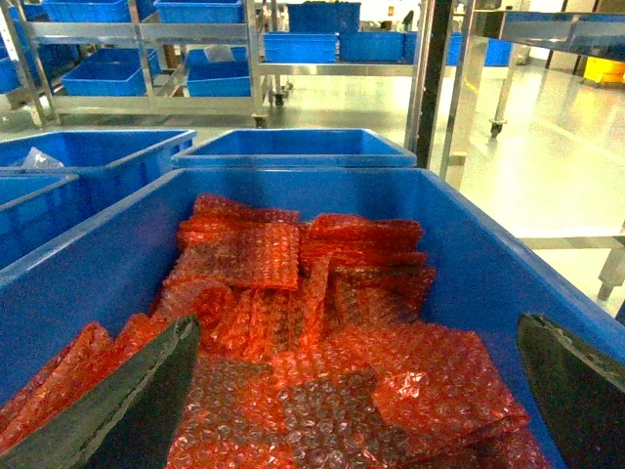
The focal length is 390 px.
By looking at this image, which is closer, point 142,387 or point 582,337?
point 142,387

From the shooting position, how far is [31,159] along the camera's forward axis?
2.413 ft

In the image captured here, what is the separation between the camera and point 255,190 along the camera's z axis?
0.536 meters

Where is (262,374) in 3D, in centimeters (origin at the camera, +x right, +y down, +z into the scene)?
(-3.9, 9.1, 27.0)

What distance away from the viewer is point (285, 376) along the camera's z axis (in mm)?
266

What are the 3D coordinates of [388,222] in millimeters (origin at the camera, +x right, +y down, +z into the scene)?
(83, -25, 469)

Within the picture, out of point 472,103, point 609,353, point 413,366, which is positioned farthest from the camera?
point 472,103

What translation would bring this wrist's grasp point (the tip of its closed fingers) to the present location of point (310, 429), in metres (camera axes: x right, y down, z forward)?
(-0.014, 0.084, 0.122)

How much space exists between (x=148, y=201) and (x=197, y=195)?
0.129m

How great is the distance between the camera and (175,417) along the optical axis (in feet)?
0.288

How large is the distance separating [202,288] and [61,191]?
0.271 metres

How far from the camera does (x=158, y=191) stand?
1.424 ft

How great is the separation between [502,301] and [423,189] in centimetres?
25.0

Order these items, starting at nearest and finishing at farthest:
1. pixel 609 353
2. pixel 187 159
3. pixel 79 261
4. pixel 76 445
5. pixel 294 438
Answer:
pixel 76 445
pixel 609 353
pixel 294 438
pixel 79 261
pixel 187 159

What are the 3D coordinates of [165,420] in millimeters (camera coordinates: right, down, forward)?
(-33, 38, 83)

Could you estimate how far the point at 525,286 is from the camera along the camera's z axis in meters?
0.249

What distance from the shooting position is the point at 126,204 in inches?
14.56

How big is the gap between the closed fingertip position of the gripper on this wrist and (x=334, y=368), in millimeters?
175

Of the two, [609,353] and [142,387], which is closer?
[142,387]

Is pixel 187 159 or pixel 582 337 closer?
pixel 582 337

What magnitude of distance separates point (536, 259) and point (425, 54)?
1.916ft

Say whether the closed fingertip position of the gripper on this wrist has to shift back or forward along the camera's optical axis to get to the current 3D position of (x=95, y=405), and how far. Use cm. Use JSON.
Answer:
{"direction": "back", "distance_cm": 3.3}

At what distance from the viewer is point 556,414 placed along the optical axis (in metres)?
0.086

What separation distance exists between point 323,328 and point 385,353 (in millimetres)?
76

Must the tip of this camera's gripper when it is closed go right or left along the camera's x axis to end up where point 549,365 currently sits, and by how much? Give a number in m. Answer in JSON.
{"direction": "right", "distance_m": 0.043}

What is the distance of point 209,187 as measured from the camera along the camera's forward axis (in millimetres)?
531

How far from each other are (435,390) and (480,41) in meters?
0.679
